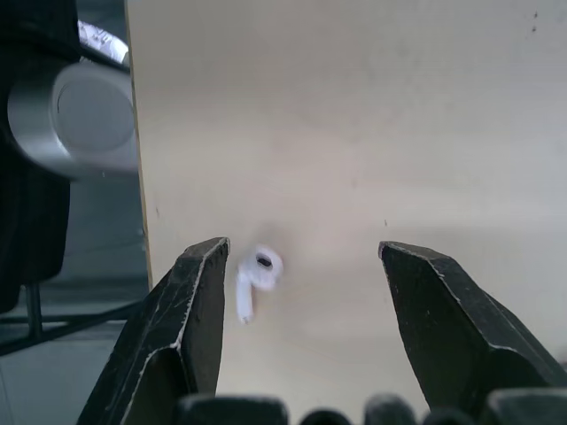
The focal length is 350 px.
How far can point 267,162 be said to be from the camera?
0.424ft

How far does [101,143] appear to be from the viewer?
0.273 metres

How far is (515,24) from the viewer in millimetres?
121

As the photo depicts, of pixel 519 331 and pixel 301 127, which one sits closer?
pixel 519 331

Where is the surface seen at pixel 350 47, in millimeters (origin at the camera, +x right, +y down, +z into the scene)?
(24, -61, 126)

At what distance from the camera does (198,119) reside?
0.130 meters

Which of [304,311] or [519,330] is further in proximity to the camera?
[304,311]

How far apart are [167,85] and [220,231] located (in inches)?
2.31

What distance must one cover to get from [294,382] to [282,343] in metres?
0.014

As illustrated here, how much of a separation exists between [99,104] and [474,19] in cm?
26.3

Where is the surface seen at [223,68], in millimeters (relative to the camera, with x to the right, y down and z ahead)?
(-23, -54, 129)

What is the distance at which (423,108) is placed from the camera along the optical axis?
0.125m

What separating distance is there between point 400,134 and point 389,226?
3.4cm

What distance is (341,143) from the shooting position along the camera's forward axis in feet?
0.419

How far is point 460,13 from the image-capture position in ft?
0.402

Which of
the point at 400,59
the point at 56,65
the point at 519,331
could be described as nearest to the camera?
the point at 519,331

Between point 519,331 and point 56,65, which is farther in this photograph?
point 56,65

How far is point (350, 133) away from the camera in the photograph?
12.7cm

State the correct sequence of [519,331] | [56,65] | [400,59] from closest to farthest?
[519,331] → [400,59] → [56,65]

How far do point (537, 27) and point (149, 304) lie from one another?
0.152 meters

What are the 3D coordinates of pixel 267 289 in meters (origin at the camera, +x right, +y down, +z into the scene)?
(-0.006, 0.028, 0.128)

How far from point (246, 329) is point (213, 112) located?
8.2cm

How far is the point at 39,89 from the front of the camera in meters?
0.254
